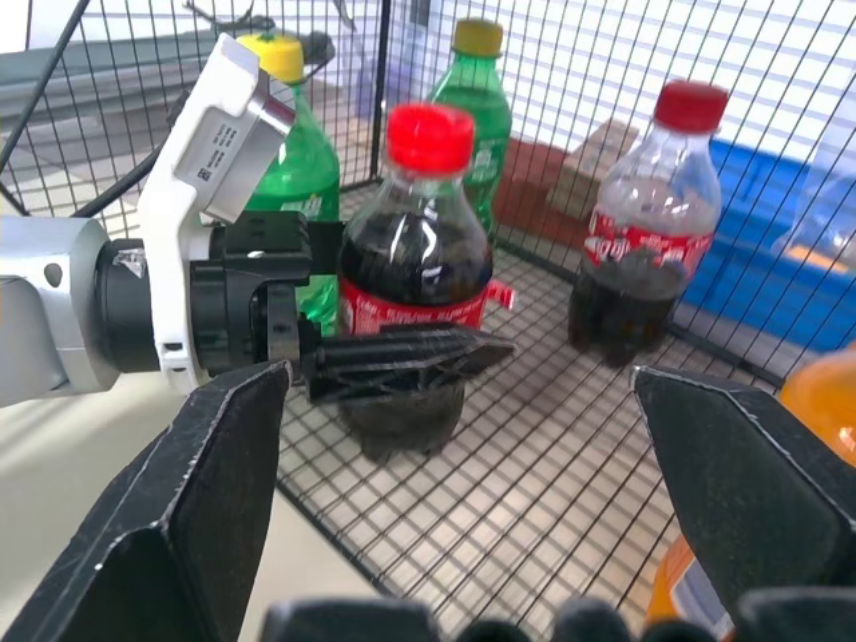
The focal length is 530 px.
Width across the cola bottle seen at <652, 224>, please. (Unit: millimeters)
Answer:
62 millimeters
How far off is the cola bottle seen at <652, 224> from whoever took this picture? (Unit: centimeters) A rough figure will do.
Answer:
27 centimeters
